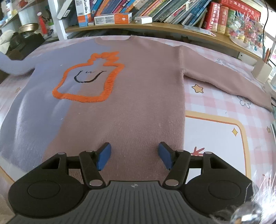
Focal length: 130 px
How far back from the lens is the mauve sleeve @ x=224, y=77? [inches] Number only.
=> 9.7
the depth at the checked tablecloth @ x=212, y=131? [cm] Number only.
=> 17.5
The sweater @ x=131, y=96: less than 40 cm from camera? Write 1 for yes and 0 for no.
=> 1
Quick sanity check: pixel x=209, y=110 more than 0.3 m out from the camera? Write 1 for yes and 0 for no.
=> 0
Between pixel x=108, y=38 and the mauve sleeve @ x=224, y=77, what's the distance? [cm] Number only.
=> 38.8
